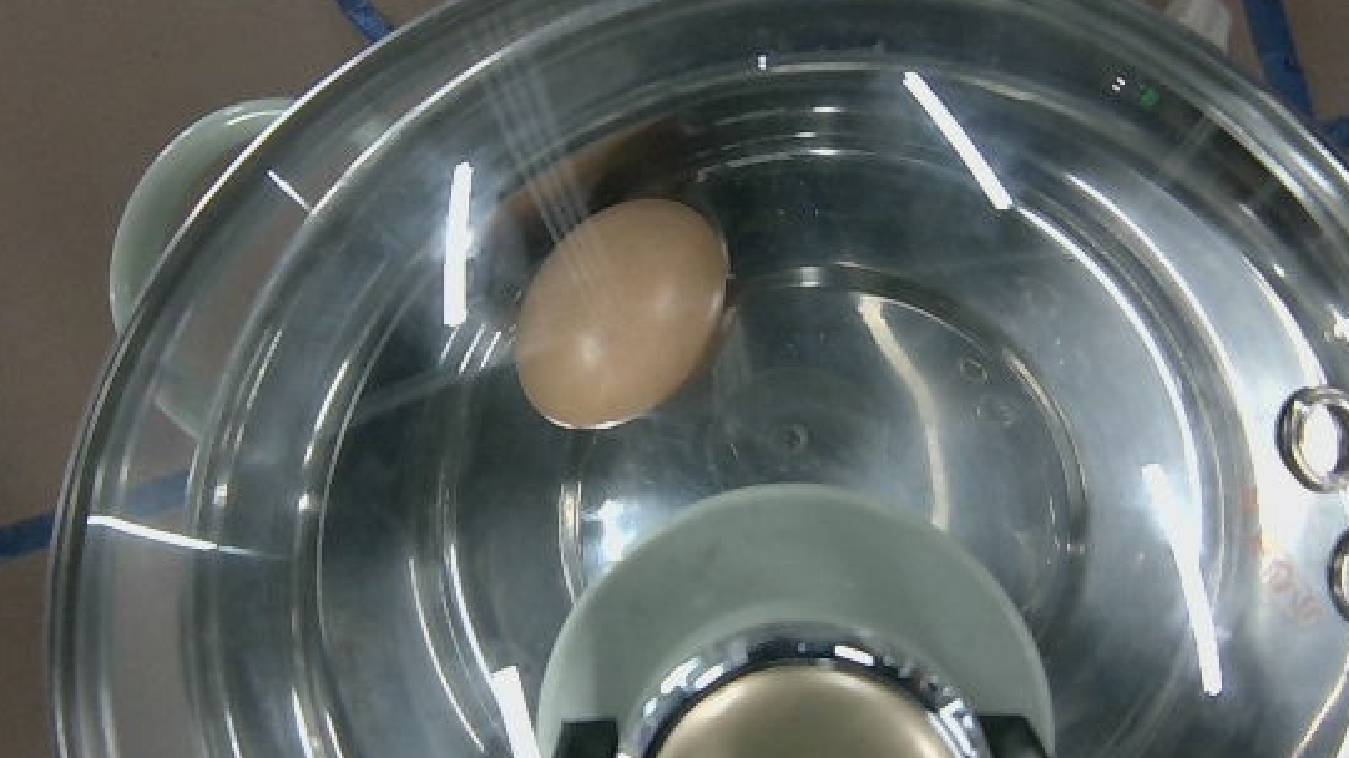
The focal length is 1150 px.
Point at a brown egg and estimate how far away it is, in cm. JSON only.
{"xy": [619, 315], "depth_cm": 26.4}
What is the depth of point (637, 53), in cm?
20.7
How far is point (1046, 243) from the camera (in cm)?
24.8
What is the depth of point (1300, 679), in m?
0.221
